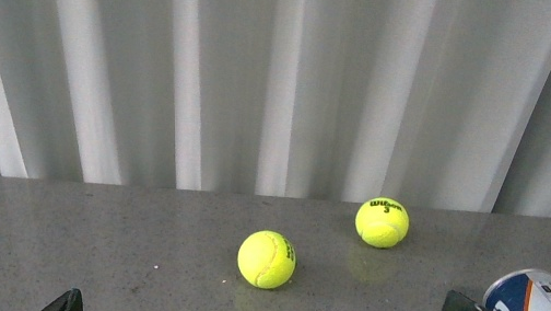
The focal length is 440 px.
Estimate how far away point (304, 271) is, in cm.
55.0
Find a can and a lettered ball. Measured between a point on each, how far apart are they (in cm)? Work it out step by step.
Can: pixel (528, 297), depth: about 36.2 cm
Lettered ball: pixel (383, 216), depth: about 57.1 cm
Offset in the image plane: about 8.1 cm
Depth offset = 57.1 - 36.2 = 20.9 cm
Straight-line distance = sqrt(offset in the image plane^2 + depth offset^2) = sqrt(8.1^2 + 20.9^2) = 22.4 cm
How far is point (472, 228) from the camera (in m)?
0.667
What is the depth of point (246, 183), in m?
0.720
